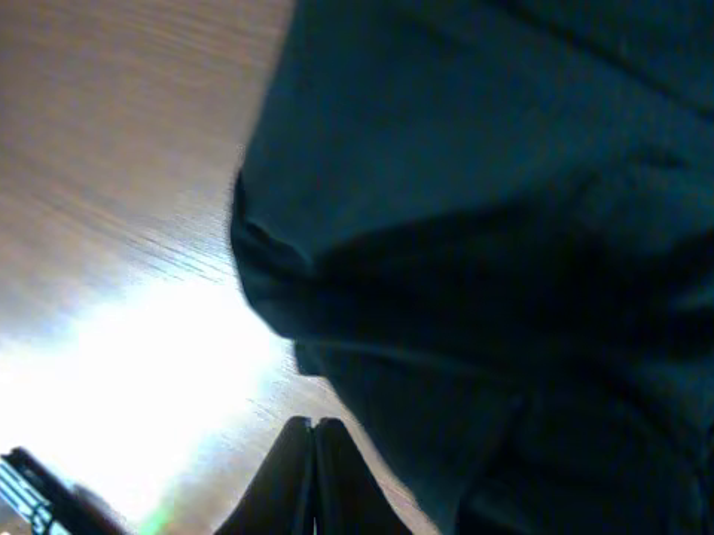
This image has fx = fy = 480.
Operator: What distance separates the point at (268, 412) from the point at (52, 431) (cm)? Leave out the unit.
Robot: 31.7
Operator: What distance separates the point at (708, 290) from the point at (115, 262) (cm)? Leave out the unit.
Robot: 40.3
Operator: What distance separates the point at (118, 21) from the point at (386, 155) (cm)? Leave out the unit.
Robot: 26.5
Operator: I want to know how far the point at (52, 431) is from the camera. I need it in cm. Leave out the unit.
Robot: 50.2
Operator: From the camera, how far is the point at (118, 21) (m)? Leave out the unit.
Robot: 0.351
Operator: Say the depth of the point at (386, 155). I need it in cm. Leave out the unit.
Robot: 23.3
